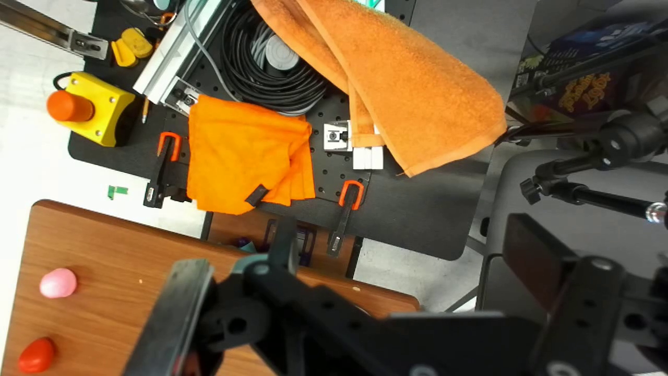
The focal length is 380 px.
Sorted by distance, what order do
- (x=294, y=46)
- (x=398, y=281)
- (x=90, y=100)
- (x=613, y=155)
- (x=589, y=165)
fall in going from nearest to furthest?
(x=613, y=155) < (x=589, y=165) < (x=294, y=46) < (x=90, y=100) < (x=398, y=281)

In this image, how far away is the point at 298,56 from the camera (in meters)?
0.466

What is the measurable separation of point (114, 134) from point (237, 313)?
0.512m

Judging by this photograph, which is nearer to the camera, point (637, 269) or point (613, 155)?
point (613, 155)

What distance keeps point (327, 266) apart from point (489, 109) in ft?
2.890

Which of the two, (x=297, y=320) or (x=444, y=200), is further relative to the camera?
(x=444, y=200)

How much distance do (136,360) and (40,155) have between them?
166.9cm

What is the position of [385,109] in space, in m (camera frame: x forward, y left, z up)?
(0.445, -0.061, 0.091)

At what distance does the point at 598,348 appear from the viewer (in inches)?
2.95

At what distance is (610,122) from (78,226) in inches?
26.45

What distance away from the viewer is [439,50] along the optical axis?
1.557ft

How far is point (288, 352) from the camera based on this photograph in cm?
9.7

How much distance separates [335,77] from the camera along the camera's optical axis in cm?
46.3

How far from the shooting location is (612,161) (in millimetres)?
337

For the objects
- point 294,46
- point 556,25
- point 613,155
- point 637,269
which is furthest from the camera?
point 556,25

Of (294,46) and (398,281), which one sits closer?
(294,46)

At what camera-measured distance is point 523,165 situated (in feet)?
2.335

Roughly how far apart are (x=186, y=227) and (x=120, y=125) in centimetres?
91.4

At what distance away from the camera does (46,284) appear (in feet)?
1.791

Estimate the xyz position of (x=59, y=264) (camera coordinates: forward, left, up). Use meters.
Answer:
(0.580, 0.413, -0.116)

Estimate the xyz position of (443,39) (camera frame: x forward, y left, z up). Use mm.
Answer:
(523, -151, 203)

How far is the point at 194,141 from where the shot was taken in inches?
20.71

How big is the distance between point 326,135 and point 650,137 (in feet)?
1.123
